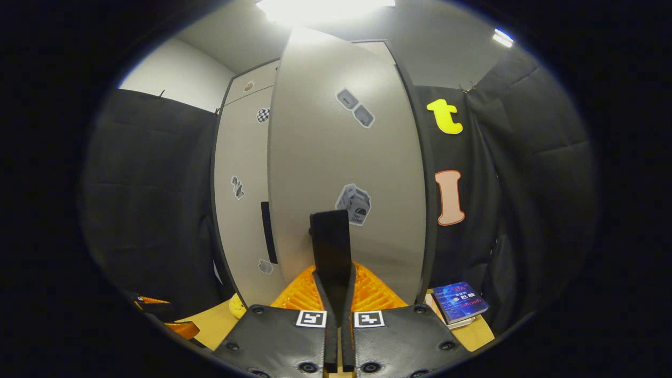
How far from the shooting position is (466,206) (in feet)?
2.330

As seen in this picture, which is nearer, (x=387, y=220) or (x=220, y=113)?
(x=387, y=220)

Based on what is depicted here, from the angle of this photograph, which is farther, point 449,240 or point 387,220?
point 449,240

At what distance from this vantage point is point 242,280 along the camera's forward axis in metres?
0.248

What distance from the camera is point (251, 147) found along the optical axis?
0.239 metres

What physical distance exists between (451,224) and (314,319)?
910 millimetres

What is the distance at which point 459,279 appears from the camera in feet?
2.243

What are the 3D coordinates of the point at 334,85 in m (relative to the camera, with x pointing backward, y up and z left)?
(-0.147, 0.121, 0.002)

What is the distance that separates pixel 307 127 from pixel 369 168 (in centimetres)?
7.1

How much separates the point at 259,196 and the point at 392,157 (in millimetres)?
194

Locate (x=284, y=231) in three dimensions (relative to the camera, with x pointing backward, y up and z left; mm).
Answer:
(-135, -40, 43)

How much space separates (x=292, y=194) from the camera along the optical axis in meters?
0.141

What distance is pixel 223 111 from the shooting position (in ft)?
0.835

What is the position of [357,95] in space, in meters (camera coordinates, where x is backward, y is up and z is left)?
(-0.148, 0.106, -0.021)

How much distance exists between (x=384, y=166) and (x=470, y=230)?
36.27 inches

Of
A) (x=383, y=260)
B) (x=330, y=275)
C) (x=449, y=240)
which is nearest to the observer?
(x=330, y=275)

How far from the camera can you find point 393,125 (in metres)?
0.147

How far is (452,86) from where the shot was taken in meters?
0.740

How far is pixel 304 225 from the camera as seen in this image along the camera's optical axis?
138mm

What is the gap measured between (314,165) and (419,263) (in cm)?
14.9

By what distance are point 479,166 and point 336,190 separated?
962mm

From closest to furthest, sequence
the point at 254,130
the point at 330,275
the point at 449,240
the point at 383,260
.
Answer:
the point at 330,275, the point at 383,260, the point at 254,130, the point at 449,240

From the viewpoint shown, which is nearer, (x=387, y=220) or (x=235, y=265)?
(x=387, y=220)
